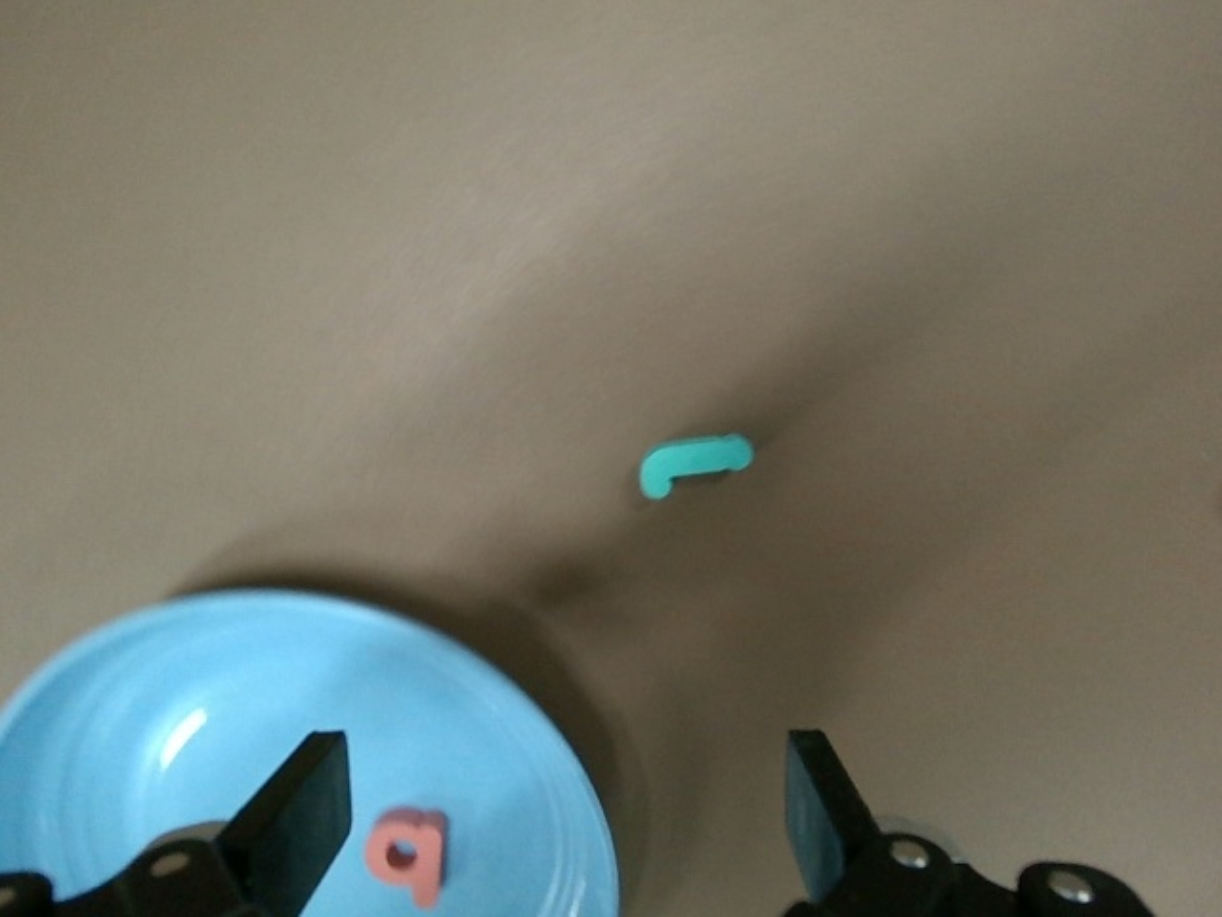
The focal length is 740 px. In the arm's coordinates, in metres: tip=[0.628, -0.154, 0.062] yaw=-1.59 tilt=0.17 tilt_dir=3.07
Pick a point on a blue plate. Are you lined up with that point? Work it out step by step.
Blue plate: at (117, 669)
Where the gripper would land: (584, 613)
Offset right in the picture: about -0.137 m
Offset up in the picture: about -0.008 m
Picture right, in the arm's axes = (cos(yaw), sin(yaw)) = (cos(-1.59), sin(-1.59)) = (-0.019, -1.000)
Picture up, in the arm's axes = (-sin(yaw), cos(yaw)) = (1.000, -0.019)
Move = offset right * picture right + offset up * picture up = -0.137 * (-0.019, -1.000) + (-0.008) * (1.000, -0.019) = (-0.005, 0.137) m
Target = tip + move = (0.628, -0.154) + (-0.005, 0.137) = (0.623, -0.017) m
Distance to move = sqrt((-0.005)^2 + 0.137^2) = 0.137 m
Lined up (within 0.02 m)? 0.137 >= 0.02, so no
